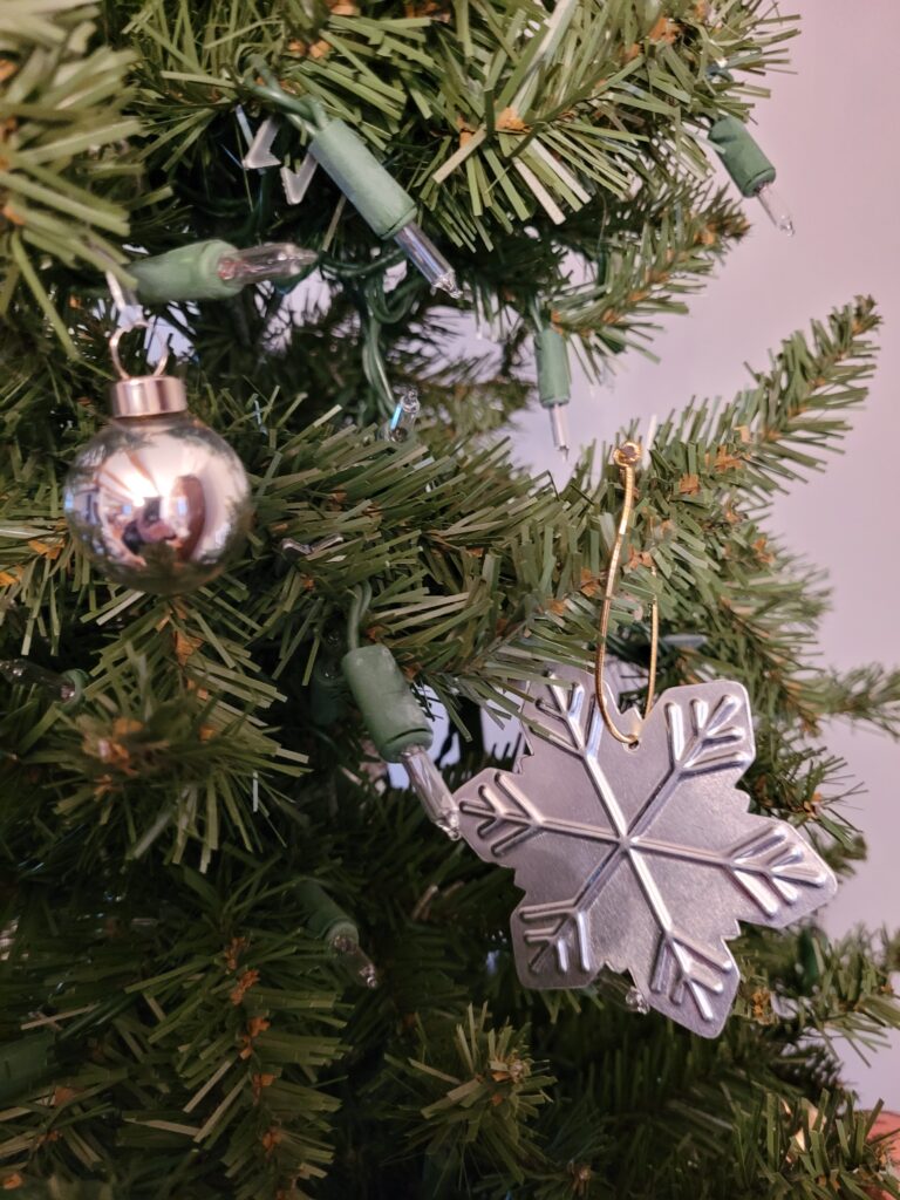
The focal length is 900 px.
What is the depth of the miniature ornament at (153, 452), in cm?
18.6
